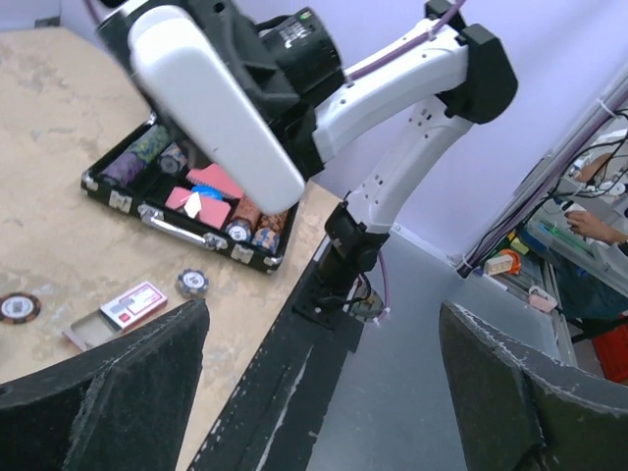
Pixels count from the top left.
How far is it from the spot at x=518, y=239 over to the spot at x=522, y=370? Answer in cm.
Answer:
113.5 centimeters.
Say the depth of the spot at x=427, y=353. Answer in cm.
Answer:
67.2 centimeters.
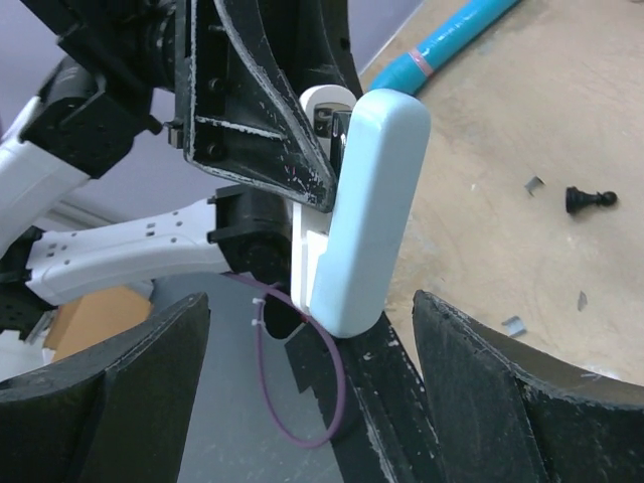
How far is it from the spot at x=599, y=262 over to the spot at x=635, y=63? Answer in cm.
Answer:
17.1 centimeters.
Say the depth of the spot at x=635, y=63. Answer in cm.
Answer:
35.9 centimeters.
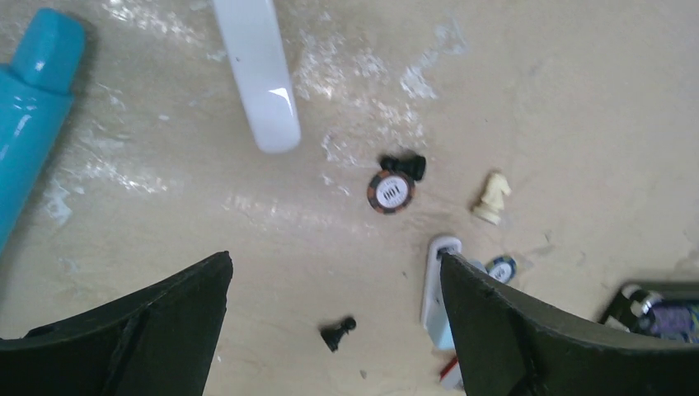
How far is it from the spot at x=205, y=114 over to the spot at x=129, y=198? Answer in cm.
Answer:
7.6 centimeters.
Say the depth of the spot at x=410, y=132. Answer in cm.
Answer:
26.9 centimeters.
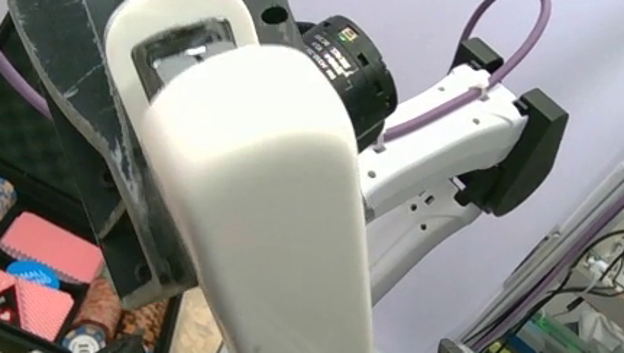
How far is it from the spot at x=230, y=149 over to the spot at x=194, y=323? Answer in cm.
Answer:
67.8 centimeters.
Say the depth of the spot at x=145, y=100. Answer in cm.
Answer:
12.3 centimeters.
